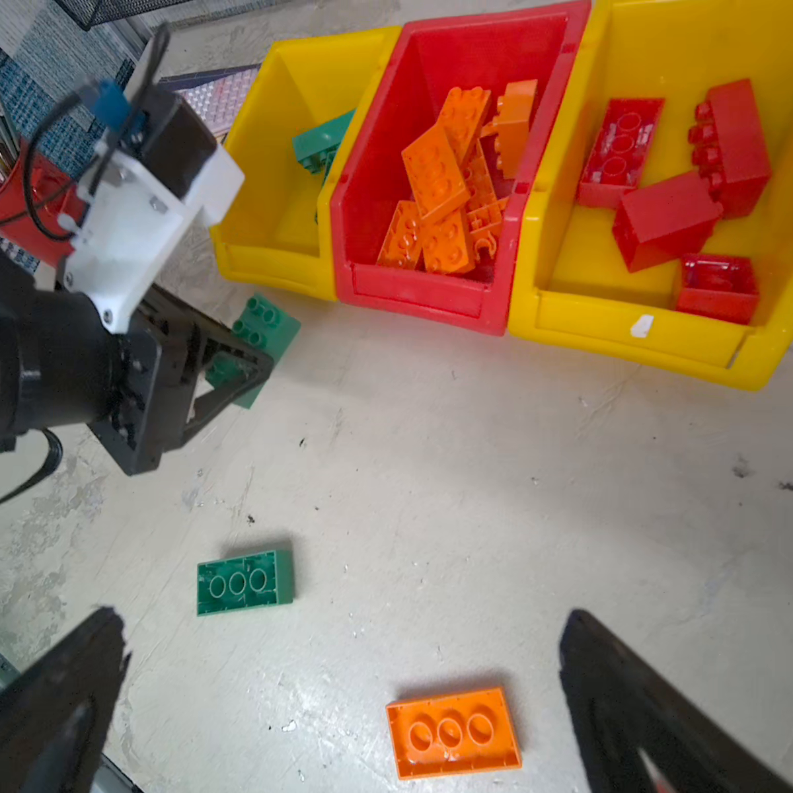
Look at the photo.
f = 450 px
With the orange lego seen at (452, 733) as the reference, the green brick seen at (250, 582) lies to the left in the picture.
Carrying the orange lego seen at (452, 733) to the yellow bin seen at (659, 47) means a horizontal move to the right in the frame.
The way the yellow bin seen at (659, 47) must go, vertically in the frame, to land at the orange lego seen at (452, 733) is down.
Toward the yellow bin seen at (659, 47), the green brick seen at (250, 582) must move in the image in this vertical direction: up.
